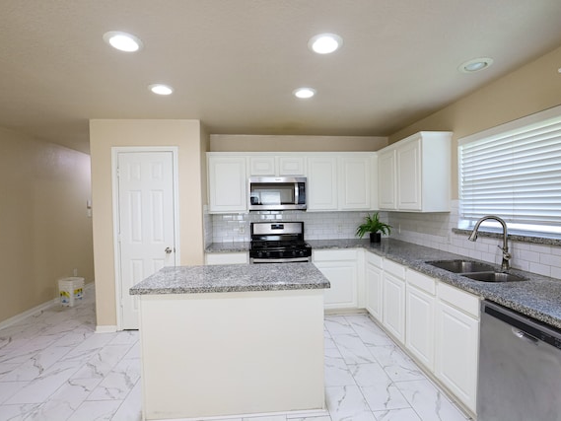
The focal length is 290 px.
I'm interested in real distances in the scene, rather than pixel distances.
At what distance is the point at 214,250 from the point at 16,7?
2528 mm

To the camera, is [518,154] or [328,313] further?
[328,313]

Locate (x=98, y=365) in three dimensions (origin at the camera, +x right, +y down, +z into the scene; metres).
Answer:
(-1.66, 1.41, 2.67)

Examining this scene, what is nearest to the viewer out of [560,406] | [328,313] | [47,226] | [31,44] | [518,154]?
[560,406]

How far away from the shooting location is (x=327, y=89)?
2471mm

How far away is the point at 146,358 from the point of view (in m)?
1.84

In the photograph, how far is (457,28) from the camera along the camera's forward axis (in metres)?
1.58

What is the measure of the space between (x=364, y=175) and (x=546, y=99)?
6.96 ft

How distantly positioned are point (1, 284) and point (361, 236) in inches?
182

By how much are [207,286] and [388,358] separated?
6.20 feet

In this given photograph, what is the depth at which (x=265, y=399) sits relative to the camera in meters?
1.88

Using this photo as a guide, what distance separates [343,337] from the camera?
3041 millimetres

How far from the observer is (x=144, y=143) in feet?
10.9

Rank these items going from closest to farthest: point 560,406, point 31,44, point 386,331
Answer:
1. point 560,406
2. point 31,44
3. point 386,331

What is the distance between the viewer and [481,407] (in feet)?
5.40

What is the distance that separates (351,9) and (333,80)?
0.85 meters

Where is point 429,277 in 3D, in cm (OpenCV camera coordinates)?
(116, 52, 218)

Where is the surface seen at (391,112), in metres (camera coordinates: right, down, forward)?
(1.25, -1.09, 3.15)

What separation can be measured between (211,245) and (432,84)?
3.06m

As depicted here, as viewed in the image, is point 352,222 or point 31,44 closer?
point 31,44

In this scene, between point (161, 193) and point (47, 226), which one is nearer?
point (161, 193)

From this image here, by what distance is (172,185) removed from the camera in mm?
3342

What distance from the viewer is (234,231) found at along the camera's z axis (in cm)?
407
